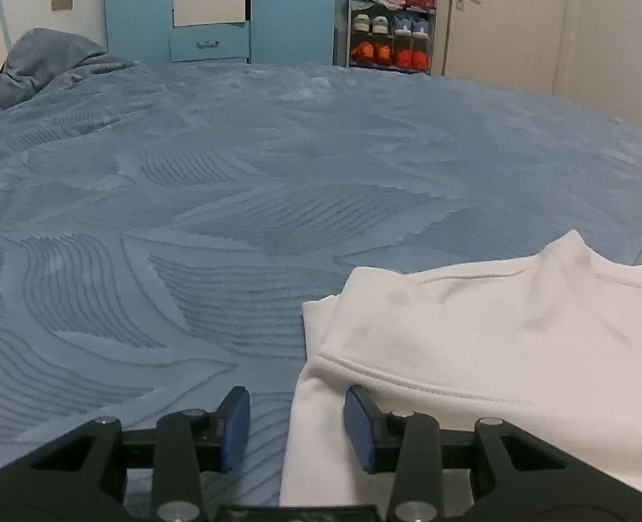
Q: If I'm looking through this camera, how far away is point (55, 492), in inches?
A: approx. 2.1 inches
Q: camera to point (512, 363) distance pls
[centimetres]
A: approx. 15.2 centimetres
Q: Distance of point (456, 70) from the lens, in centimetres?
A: approx. 204.7 centimetres
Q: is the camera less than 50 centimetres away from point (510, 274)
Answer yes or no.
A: yes
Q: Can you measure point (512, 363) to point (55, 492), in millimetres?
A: approx. 163 millimetres
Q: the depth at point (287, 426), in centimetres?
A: approx. 13.9 centimetres
